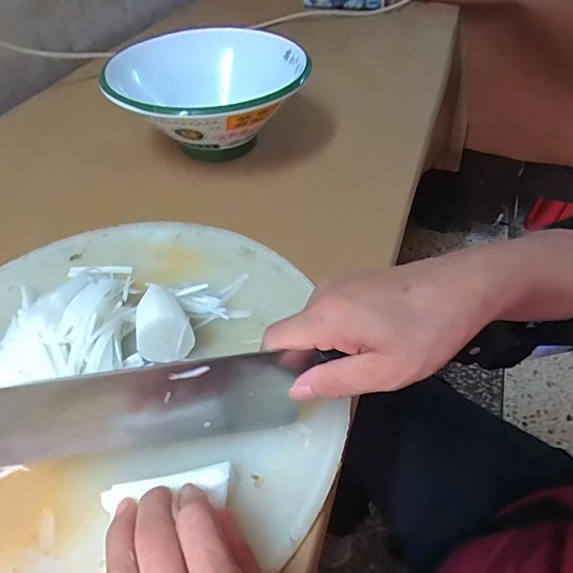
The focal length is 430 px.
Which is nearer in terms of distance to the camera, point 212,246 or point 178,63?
point 212,246

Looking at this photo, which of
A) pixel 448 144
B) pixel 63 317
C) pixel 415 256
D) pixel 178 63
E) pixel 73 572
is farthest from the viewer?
pixel 415 256

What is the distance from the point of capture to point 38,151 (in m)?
0.518

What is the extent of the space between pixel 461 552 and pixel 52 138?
60.6 centimetres

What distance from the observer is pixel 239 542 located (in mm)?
236

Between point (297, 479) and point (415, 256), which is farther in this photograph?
point (415, 256)

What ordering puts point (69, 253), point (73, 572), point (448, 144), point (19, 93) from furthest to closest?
1. point (448, 144)
2. point (19, 93)
3. point (69, 253)
4. point (73, 572)

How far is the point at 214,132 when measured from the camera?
1.503 ft

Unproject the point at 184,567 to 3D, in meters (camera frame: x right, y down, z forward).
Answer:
(-0.047, 0.130, 0.198)

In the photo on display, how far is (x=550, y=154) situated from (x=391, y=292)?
1.249 meters

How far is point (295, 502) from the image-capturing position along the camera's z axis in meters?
0.264

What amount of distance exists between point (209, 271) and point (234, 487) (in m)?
0.200

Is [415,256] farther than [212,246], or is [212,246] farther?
[415,256]

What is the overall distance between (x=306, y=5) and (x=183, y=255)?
82.7 cm

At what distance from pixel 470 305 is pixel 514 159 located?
4.009 ft

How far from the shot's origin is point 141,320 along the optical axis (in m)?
0.307

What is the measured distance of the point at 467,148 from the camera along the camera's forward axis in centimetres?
121.1

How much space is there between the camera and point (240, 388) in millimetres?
294

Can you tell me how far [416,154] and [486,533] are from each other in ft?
1.912

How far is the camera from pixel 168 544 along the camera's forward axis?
20.3 centimetres

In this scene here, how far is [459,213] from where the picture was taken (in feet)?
4.605

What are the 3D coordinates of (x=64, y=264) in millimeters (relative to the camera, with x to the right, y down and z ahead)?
(-211, -21, 408)

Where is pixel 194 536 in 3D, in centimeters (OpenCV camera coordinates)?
(-4.3, 11.8, 20.2)
